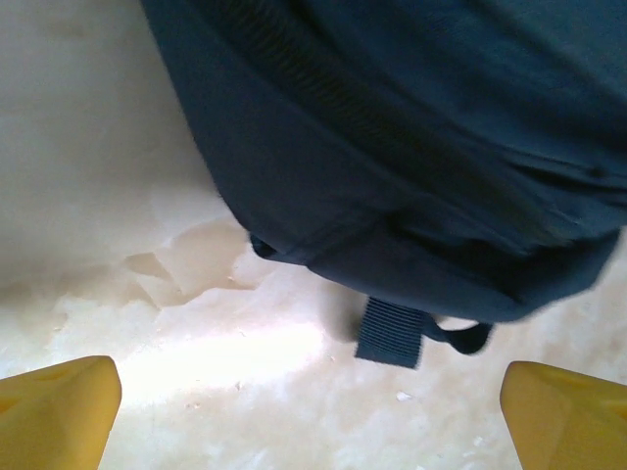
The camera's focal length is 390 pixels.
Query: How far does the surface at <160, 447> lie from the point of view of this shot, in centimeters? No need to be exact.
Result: Approximately 14 cm
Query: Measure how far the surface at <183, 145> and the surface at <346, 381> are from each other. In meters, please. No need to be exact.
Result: Approximately 0.12 m
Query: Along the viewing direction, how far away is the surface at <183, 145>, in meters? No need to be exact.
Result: Approximately 0.12 m
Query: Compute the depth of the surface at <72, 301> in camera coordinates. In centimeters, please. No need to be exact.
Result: Approximately 12 cm
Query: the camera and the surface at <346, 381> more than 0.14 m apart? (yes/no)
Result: Yes
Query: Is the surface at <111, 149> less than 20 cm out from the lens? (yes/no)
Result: Yes
